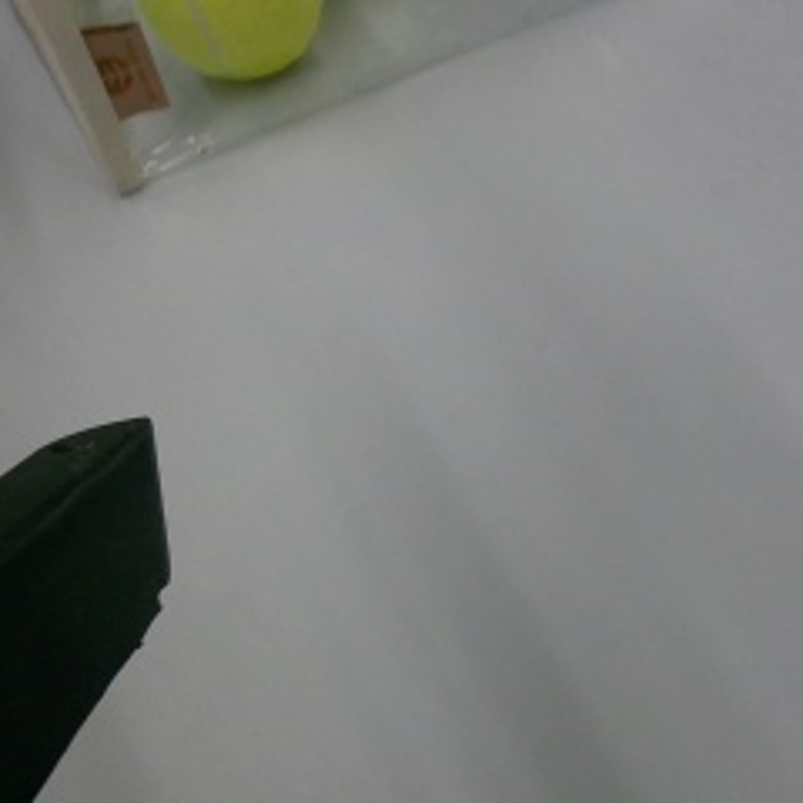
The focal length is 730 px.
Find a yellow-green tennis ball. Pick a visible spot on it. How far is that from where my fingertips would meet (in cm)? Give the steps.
Where the fingertips would meet: at (511, 443), depth ≈ 11.2 cm
Yellow-green tennis ball: at (235, 38), depth ≈ 25.3 cm
Ahead = object depth − fingertip depth = 25.3 − 11.2 = 14.1 cm
Right of the fingertips ≈ -8.5 cm
Down from the fingertips ≈ -13.3 cm
Distance = √(ahead² + right² + down²) = √(14.1² + (-8.5)² + (-13.3)²) = 21.2 cm
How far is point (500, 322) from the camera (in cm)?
25.0
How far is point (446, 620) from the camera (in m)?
0.214
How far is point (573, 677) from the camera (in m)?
0.208
